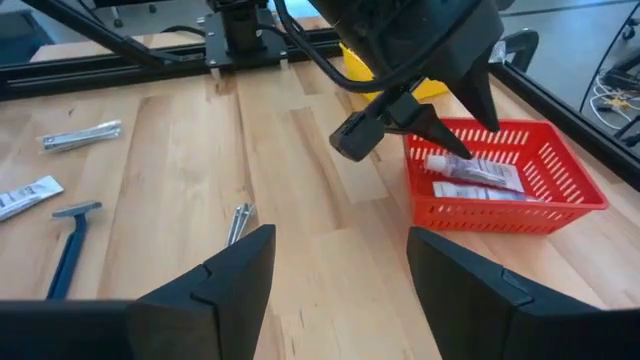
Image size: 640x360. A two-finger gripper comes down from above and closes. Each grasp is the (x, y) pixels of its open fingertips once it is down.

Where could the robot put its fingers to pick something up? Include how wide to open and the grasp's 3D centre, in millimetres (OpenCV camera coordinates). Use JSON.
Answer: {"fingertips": [[226, 217], [259, 226]], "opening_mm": 35, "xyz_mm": [-70, 38, 306]}

